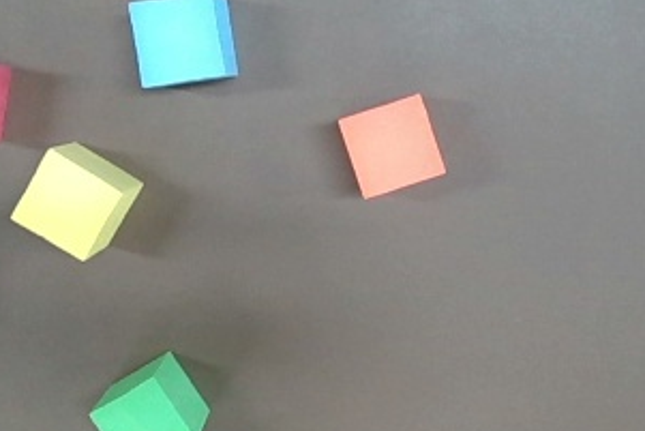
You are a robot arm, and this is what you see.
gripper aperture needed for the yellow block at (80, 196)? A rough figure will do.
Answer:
3 inches
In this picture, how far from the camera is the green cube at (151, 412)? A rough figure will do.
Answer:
25 inches
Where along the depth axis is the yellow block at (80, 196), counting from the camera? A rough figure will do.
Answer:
24 inches
